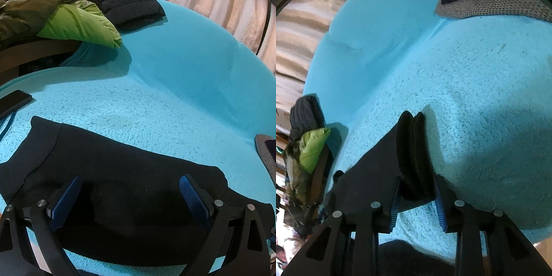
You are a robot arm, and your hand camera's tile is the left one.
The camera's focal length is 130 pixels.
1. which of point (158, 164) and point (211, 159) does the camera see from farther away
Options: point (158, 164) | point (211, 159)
point (211, 159)
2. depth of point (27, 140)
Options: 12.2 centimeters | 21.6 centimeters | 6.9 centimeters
12.2 centimeters
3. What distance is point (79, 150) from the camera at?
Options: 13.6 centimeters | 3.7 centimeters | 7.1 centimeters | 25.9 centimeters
13.6 centimeters
